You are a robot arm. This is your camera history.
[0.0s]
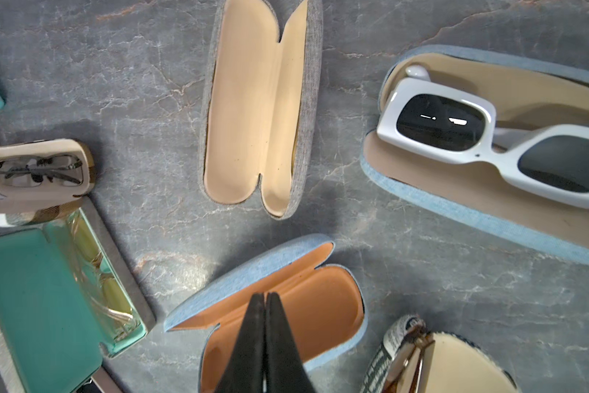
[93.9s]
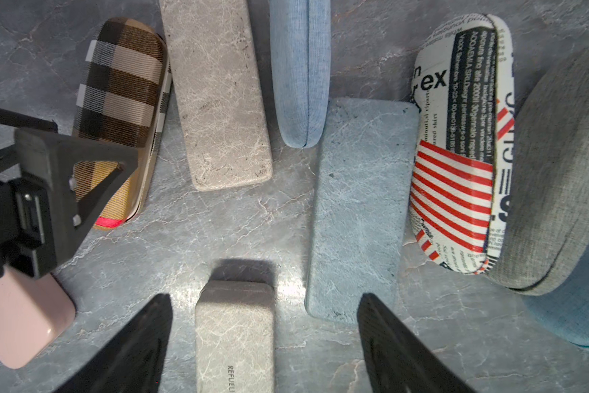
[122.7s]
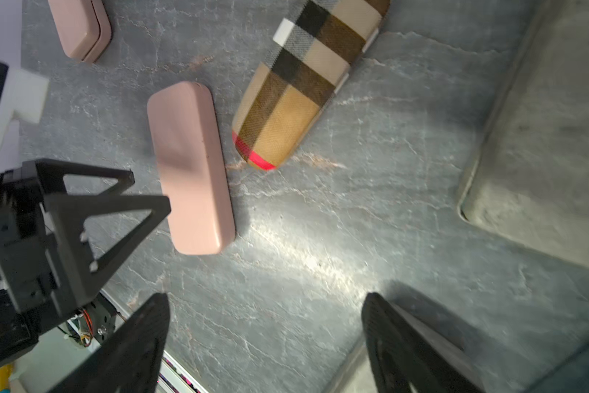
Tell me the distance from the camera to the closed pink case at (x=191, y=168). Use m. approximately 0.241 m
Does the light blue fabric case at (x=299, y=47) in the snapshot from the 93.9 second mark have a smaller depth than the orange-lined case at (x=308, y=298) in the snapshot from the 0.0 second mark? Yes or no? yes
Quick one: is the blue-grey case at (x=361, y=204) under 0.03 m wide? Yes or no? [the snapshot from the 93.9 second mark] no
